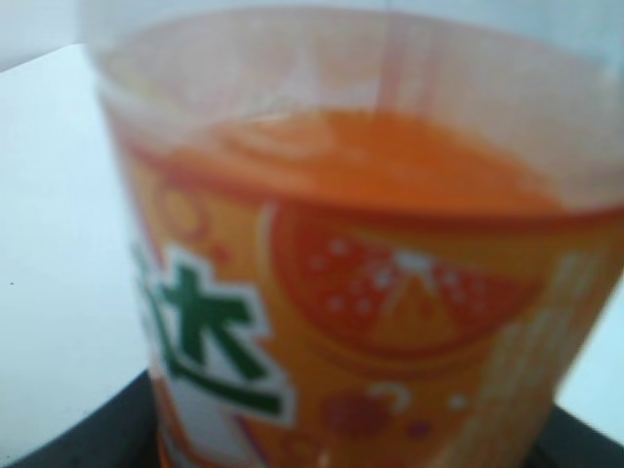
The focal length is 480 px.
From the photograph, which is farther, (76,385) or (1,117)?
(1,117)

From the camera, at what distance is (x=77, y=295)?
10.00 inches

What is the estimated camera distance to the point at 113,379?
213mm

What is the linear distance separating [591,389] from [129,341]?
0.22 m

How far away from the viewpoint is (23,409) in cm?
19.8

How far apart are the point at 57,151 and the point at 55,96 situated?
0.398ft

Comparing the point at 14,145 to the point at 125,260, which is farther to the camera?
the point at 14,145

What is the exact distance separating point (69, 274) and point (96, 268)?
1.3cm

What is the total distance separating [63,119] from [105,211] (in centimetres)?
16.2

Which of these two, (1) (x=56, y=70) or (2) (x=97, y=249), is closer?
(2) (x=97, y=249)

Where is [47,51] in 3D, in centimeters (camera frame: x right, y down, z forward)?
(-32.2, -20.3, 58.9)

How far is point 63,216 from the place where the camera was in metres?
0.31

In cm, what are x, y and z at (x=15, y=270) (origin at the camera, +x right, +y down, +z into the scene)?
(-16.3, 2.9, 26.6)

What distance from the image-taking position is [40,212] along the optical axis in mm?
314

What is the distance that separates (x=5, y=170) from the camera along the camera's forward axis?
353mm

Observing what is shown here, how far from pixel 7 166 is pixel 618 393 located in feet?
1.34

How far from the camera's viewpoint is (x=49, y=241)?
290mm

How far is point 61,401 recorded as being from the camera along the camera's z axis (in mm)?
203

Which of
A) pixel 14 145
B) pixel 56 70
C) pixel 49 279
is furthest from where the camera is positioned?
pixel 56 70

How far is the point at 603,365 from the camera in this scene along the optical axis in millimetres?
240

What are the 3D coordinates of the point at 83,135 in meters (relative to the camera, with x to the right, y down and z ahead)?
(-0.194, -0.070, 0.410)

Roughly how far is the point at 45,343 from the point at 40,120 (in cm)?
27.0

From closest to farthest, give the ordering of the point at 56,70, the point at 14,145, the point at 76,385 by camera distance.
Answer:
the point at 76,385 < the point at 14,145 < the point at 56,70
